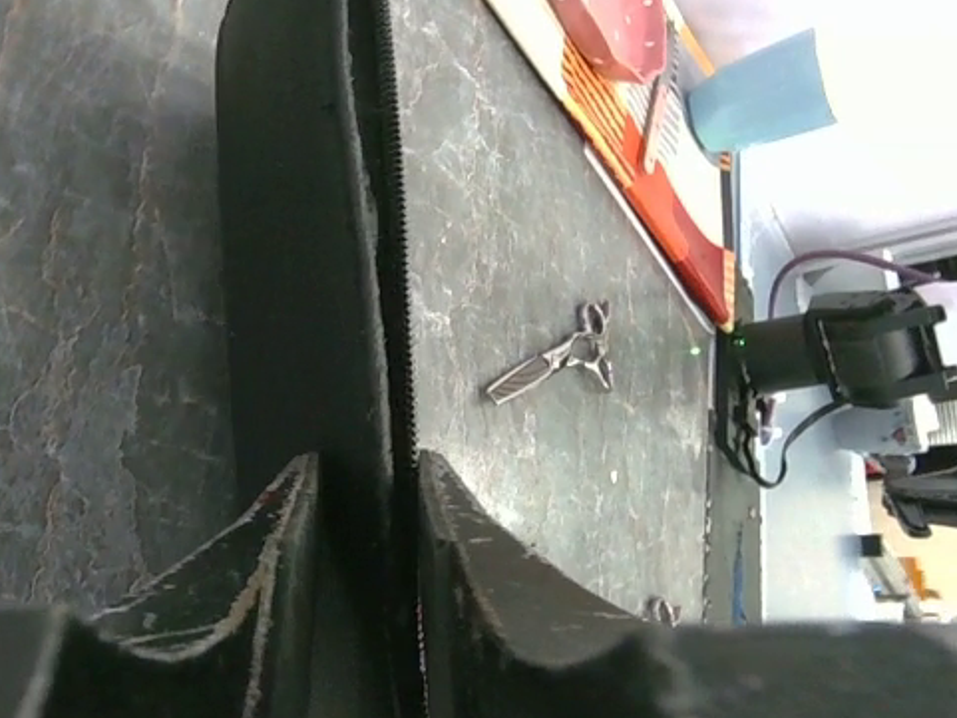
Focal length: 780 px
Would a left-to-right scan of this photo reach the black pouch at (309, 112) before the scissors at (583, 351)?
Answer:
yes
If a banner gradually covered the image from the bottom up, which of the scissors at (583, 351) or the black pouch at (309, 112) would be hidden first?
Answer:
the scissors
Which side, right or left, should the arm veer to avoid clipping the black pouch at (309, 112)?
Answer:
right
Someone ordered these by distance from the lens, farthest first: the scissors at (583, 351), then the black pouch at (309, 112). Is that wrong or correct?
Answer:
correct
